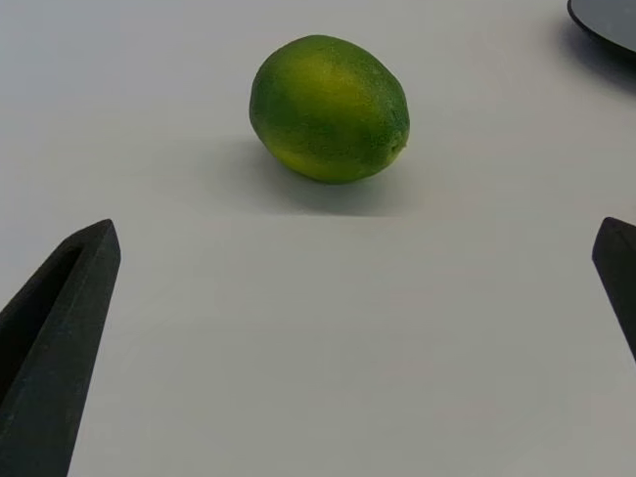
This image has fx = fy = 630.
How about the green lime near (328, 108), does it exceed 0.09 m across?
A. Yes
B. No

B.

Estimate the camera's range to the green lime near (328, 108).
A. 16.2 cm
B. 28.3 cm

B.

